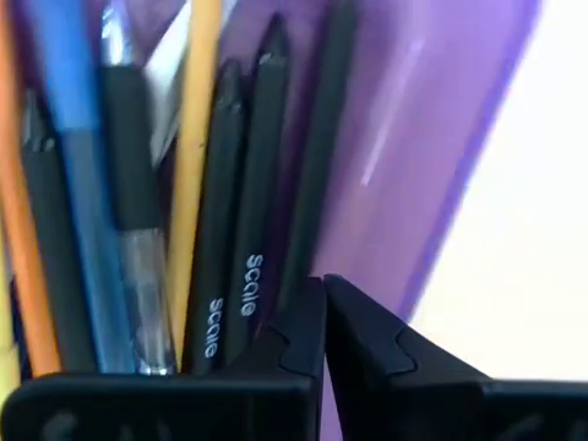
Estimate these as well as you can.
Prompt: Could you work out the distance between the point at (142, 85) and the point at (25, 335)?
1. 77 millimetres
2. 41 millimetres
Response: 1

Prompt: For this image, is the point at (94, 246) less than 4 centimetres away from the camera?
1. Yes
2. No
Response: 2

